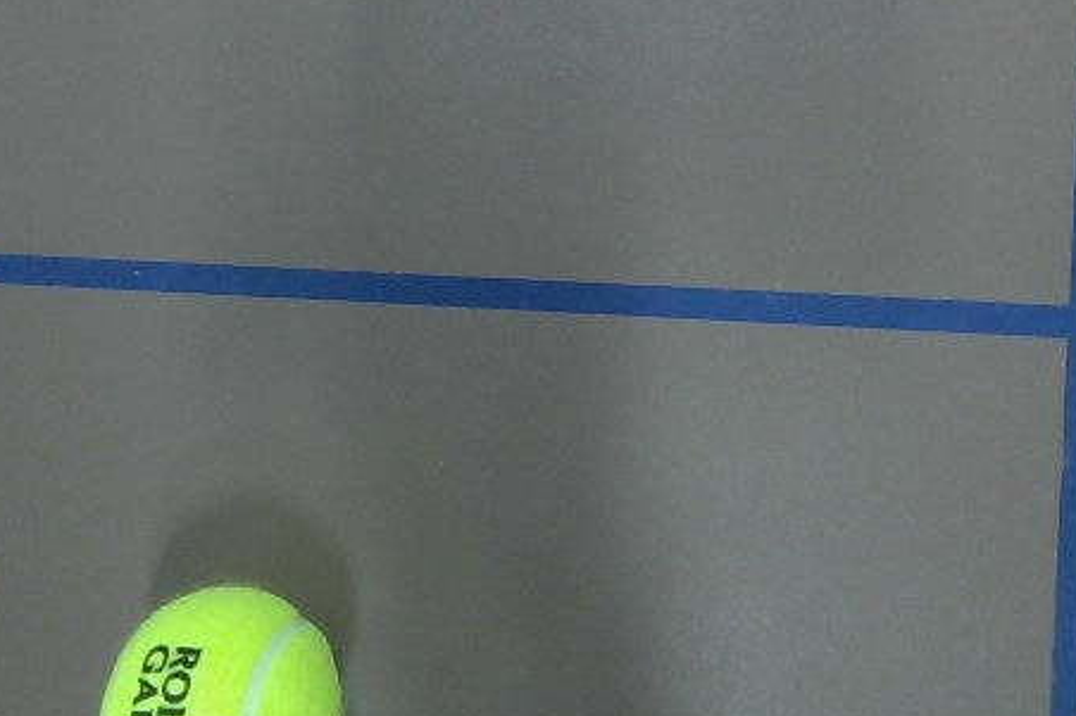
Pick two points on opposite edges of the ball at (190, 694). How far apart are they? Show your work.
Actual span ≈ 6.6 cm
Endpoints: (105, 694), (339, 694)
Span in the image = 339 − 105 = 234 px
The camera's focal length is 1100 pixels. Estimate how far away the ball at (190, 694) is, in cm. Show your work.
Distance from the camera = focal length × actual span ÷ span in the image = 1100 × 6.6 ÷ 234 = 31.0 cm
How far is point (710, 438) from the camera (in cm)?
35.0
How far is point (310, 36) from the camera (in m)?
0.363
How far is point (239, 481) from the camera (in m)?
0.365
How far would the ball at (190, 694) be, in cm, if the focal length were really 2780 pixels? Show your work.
Distance from the camera = focal length × actual span ÷ span in the image = 2780 × 6.6 ÷ 234 = 78.4 cm
